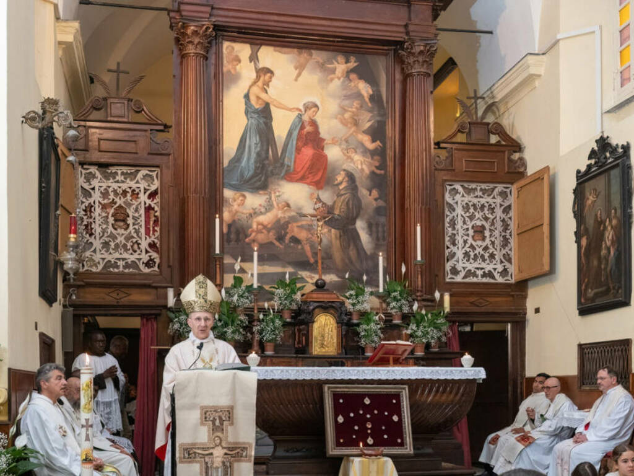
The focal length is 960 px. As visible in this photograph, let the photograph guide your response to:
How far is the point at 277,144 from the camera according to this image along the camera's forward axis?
1259cm

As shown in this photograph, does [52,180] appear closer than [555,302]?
Yes

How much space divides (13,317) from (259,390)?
209cm

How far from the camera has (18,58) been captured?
7.92 metres

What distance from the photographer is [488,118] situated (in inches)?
568

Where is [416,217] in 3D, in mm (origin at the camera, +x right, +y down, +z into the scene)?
(1281, -267, 12430)

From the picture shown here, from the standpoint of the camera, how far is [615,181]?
1058 centimetres

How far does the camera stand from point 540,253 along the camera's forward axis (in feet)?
39.8

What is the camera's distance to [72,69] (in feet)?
41.9

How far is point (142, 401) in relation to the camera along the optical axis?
11.6m

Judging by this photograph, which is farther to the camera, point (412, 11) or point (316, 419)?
point (412, 11)

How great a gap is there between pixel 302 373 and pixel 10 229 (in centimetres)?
263

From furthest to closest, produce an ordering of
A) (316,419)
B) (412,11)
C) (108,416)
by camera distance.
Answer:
1. (412,11)
2. (108,416)
3. (316,419)

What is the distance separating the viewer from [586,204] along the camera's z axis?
11.3 metres

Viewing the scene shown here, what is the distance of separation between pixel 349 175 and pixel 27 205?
212 inches

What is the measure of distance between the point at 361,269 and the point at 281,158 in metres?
1.79

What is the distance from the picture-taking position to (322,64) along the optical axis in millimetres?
12914

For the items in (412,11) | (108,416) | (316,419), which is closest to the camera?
(316,419)

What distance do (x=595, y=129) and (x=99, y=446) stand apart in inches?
287

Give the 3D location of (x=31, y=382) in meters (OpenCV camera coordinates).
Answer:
(-2.39, 1.21, 8.09)

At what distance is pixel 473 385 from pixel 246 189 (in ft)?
16.0

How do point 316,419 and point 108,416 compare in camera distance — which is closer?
point 316,419

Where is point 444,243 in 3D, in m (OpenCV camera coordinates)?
(1.70, 0.07, 12.79)
